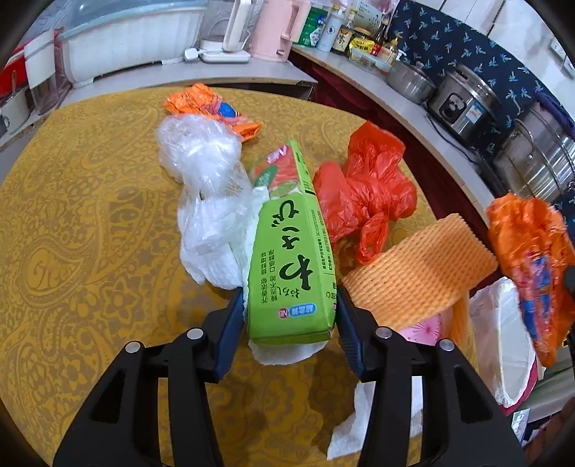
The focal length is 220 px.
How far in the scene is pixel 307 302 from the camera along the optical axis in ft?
0.33

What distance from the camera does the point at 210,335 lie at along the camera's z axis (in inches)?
3.02

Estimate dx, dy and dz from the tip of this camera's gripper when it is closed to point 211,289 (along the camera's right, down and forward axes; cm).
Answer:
(-5.3, 0.5, 1.3)

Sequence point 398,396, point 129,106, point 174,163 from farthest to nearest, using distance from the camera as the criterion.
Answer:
point 129,106 → point 174,163 → point 398,396

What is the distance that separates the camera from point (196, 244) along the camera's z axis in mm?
118

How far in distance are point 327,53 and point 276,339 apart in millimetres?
960

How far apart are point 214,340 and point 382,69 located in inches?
36.95

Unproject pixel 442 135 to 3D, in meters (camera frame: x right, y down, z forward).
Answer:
(0.460, -0.291, 0.492)

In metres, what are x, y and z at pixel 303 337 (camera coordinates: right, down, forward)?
(0.007, 0.049, 0.096)

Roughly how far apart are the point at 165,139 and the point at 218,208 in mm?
87

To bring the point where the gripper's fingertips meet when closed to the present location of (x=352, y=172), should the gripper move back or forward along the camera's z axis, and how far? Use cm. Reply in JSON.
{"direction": "forward", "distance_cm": 6.1}

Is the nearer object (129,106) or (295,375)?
(295,375)

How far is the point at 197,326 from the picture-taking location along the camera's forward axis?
128mm

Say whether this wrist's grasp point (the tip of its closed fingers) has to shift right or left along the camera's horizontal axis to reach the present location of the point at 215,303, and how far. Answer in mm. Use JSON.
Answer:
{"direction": "left", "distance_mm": 49}

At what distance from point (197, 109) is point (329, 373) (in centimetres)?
30.1

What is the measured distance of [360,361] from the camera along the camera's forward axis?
6.6 centimetres

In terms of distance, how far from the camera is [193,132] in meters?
0.15

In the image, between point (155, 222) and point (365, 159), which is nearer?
point (155, 222)

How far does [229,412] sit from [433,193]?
2.014 feet

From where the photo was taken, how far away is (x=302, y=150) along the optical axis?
10.10 inches

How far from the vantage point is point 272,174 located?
156mm

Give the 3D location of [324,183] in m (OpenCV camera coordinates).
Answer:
(0.026, -0.036, 0.156)

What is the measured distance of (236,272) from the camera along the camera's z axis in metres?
0.12

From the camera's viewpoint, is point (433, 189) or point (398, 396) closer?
point (398, 396)

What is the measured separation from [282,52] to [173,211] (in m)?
0.68

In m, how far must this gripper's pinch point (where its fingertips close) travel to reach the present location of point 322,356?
0.06

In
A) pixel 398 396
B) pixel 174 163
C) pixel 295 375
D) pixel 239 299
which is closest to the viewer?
pixel 398 396
